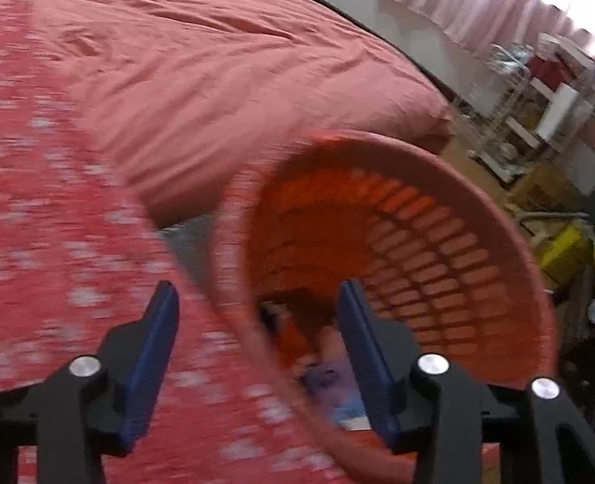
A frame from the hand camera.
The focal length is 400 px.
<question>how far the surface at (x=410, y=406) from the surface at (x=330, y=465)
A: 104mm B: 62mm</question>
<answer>A</answer>
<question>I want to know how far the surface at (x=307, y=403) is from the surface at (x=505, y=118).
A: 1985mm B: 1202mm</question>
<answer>A</answer>
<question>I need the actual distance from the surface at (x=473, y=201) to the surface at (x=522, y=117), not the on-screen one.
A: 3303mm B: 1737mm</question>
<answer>B</answer>
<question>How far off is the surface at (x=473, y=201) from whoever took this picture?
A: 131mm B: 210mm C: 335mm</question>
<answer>C</answer>
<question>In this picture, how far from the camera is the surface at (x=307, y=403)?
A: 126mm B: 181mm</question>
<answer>B</answer>
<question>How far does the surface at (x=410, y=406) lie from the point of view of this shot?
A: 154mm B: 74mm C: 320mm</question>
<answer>B</answer>
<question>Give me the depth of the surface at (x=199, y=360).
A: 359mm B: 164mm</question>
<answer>B</answer>
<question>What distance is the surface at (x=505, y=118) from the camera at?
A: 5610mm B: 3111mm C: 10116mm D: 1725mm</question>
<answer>D</answer>
